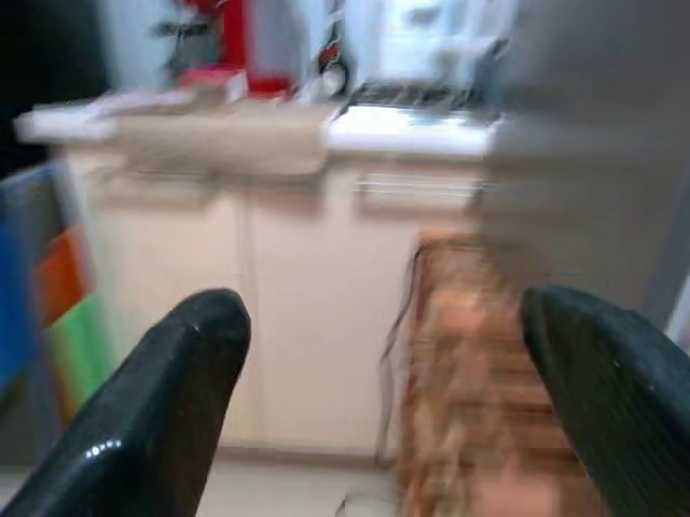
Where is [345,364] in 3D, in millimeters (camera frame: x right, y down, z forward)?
(-7, 204, 859)

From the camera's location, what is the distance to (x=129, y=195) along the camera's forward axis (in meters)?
0.731

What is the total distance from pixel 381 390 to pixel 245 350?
82.3 centimetres

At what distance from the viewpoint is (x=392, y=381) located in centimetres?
87.1

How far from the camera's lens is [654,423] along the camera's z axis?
6.2 centimetres

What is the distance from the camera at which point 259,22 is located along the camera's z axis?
89.2 centimetres

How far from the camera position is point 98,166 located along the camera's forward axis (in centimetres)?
71.0

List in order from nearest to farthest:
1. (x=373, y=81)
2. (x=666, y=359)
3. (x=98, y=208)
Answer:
(x=666, y=359), (x=98, y=208), (x=373, y=81)

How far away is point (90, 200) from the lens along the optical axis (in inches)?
29.18

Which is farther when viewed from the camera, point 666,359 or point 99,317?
point 99,317

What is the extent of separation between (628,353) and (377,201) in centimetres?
64.6

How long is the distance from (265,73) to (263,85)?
0.081 feet

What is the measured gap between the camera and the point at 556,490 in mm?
298

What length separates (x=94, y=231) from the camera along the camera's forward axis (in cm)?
76.9

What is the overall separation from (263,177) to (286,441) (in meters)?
0.595

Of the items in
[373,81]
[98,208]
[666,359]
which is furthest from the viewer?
[373,81]

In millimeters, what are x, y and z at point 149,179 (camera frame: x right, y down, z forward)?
(-321, -130, 705)

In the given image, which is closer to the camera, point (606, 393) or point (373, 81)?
point (606, 393)

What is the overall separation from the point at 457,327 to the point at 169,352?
42.6cm

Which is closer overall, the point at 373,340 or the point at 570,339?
the point at 570,339

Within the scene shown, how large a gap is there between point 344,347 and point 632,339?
2.584ft

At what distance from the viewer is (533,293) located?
0.101 meters

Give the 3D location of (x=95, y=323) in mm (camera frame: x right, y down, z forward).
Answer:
(-495, 125, 856)
